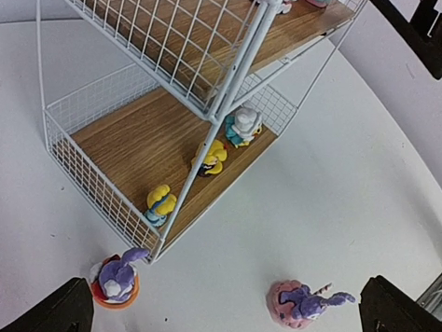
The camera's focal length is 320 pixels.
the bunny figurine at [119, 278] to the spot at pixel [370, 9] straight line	91.5 cm
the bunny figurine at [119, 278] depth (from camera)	24.9 cm
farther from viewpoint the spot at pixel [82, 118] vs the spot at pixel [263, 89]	the spot at pixel [263, 89]
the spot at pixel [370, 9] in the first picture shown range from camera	77.1 cm
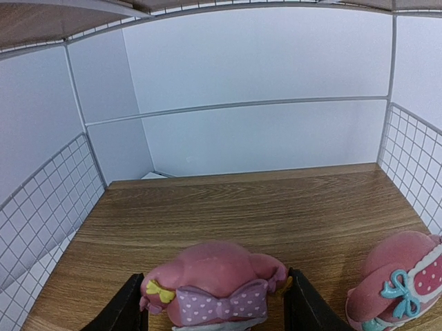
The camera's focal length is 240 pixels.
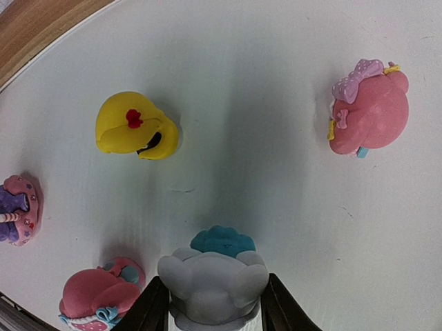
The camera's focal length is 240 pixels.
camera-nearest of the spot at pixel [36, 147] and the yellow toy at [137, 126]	the yellow toy at [137, 126]
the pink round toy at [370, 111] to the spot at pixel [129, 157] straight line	14.9 cm
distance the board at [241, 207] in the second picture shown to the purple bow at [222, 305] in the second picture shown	12.1 cm
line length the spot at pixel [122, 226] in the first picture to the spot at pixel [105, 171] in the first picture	7.3 cm
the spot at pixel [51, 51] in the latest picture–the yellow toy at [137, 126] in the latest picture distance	19.4 cm
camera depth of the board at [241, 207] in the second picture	18.6 cm
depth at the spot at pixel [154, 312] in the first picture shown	31.6 cm
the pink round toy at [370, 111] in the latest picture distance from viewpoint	9.1 cm
